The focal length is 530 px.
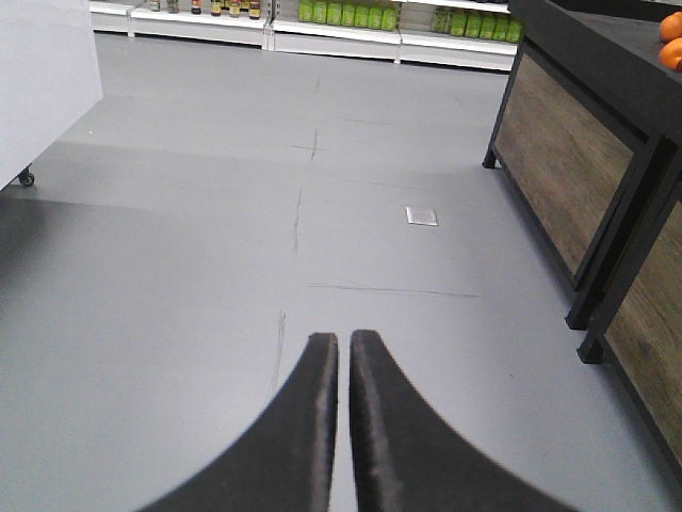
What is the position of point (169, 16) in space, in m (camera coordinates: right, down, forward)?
(-1.163, -1.530, 3.664)

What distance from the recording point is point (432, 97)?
3.244 m

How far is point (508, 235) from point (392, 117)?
117.9cm

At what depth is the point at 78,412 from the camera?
117.0 cm

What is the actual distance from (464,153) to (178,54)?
203.2 cm

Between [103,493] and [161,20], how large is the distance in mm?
3364

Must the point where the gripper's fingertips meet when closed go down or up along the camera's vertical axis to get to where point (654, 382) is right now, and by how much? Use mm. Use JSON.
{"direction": "down", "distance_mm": 277}

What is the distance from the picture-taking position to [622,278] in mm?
1290

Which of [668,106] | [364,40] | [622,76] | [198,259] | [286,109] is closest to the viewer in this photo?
[668,106]

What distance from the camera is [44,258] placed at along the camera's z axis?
1597mm

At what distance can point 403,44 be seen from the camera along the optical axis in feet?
12.188

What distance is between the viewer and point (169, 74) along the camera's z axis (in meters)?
3.125

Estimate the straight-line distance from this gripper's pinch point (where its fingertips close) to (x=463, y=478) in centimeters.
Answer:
5.7

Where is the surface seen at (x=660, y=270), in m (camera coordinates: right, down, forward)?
(0.696, 0.068, 1.158)

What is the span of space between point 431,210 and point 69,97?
1.295m

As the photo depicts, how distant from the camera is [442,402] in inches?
52.31

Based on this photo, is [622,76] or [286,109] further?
[286,109]

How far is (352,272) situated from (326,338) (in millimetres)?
1588

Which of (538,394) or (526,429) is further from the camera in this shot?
(538,394)

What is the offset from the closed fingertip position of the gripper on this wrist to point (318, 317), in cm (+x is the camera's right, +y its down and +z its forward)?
(-6.1, 19.2, 137.7)

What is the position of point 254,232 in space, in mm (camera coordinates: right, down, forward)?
(-295, -24, 1828)

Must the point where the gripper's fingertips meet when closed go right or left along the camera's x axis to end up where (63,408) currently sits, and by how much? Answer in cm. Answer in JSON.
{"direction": "left", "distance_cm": 60.6}

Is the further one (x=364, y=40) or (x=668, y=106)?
(x=364, y=40)

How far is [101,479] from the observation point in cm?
104.2

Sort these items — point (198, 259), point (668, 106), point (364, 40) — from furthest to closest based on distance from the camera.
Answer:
point (364, 40), point (198, 259), point (668, 106)

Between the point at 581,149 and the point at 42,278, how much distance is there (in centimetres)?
161.0

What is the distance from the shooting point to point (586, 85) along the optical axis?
1.569 metres
